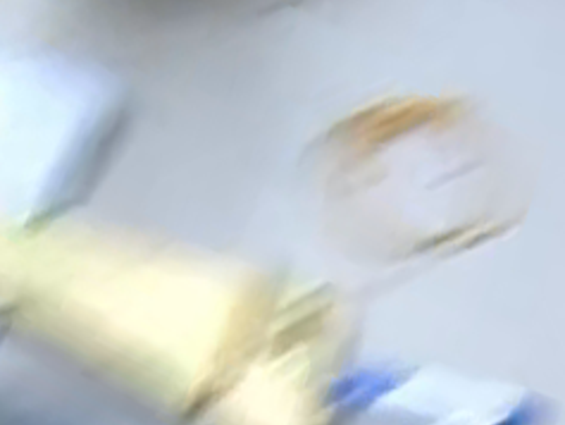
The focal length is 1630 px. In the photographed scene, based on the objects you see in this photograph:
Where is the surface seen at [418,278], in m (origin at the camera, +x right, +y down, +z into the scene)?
(0.038, 0.018, 0.450)

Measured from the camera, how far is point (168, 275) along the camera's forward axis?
445 millimetres

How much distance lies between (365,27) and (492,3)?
0.041 meters

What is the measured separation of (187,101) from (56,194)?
0.157ft

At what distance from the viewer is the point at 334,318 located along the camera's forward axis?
1.458 ft

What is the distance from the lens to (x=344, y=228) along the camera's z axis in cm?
45.9

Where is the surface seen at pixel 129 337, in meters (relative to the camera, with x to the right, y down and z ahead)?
(-0.039, 0.032, 0.425)

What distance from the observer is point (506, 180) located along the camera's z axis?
465 mm

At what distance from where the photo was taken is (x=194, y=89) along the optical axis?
1.578ft

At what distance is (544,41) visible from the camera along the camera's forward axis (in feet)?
1.614

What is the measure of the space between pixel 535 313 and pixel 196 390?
95mm

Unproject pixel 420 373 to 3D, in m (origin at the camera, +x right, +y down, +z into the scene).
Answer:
(0.036, 0.043, 0.429)

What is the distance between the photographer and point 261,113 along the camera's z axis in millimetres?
480

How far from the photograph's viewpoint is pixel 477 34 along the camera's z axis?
19.39 inches

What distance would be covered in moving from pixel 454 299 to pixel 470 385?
0.028m

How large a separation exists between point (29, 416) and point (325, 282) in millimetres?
89

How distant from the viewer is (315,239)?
1.502ft

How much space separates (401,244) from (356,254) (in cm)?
1.3
